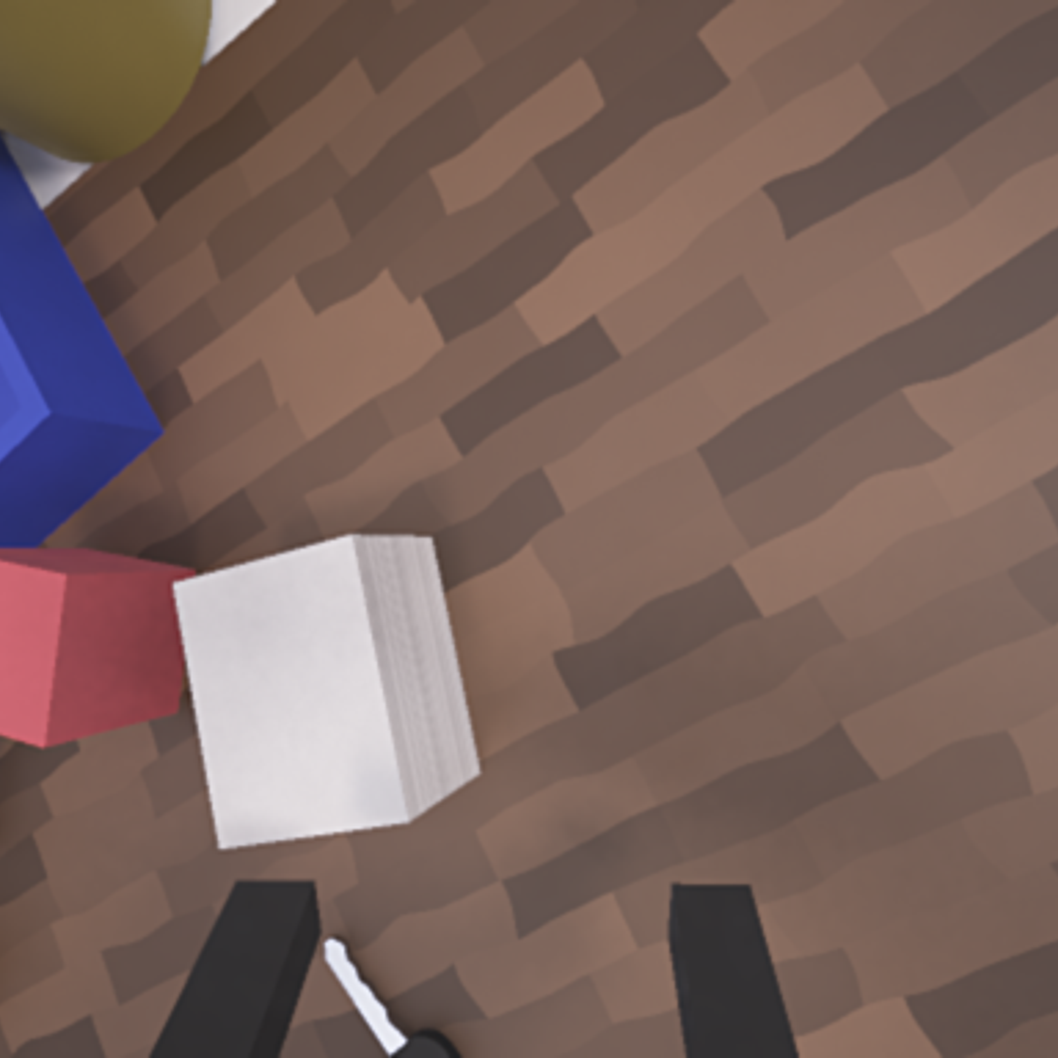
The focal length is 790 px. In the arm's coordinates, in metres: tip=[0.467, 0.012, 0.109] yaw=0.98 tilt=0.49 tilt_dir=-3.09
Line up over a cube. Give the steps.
Cube: pixel (53, 643)
Where the gripper would land: (579, 808)
Error right in the picture ≈ -0.108 m
Error up in the picture ≈ 0.036 m
Picture right, in the arm's axes = (cos(yaw), sin(yaw)) = (cos(0.98), sin(0.98)) = (0.557, 0.830)
Picture up, in the arm's axes = (-sin(yaw), cos(yaw)) = (-0.830, 0.557)
Move = error right × picture right + error up × picture up = -0.108 × (0.557, 0.830) + 0.036 × (-0.830, 0.557) = (-0.090, -0.070) m
New position = tip + move = (0.467, 0.012) + (-0.090, -0.070) = (0.377, -0.058) m
Distance to move = √((-0.090)² + (-0.070)²) = 0.114 m
Already lined up (within 0.02 m)? 0.114 ≥ 0.02, so no
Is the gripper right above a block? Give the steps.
Block: pixel (326, 690)
Where the gripper would land: (579, 808)
Error right in the picture ≈ -0.043 m
Error up in the picture ≈ 0.029 m
Picture right, in the arm's axes = (cos(yaw), sin(yaw)) = (cos(0.98), sin(0.98)) = (0.557, 0.830)
Picture up, in the arm's axes = (-sin(yaw), cos(yaw)) = (-0.830, 0.557)
Move = error right × picture right + error up × picture up = -0.043 × (0.557, 0.830) + 0.029 × (-0.830, 0.557) = (-0.048, -0.020) m
New position = tip + move = (0.467, 0.012) + (-0.048, -0.020) = (0.419, -0.008) m
Distance to move = √((-0.048)² + (-0.020)²) = 0.052 m
Lined up (within 0.02 m)? 0.052 ≥ 0.02, so no
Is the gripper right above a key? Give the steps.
Key: pixel (381, 1009)
Where the gripper would land: (579, 808)
Error right in the picture ≈ -0.047 m
Error up in the picture ≈ -0.051 m
Picture right, in the arm's axes = (cos(yaw), sin(yaw)) = (cos(0.98), sin(0.98)) = (0.557, 0.830)
Picture up, in the arm's axes = (-sin(yaw), cos(yaw)) = (-0.830, 0.557)
Move = error right × picture right + error up × picture up = -0.047 × (0.557, 0.830) + (-0.051) × (-0.830, 0.557) = (0.016, -0.067) m
New position = tip + move = (0.467, 0.012) + (0.016, -0.067) = (0.483, -0.055) m
Distance to move = √(0.016² + (-0.067)²) = 0.069 m
Lined up (within 0.02 m)? 0.069 ≥ 0.02, so no
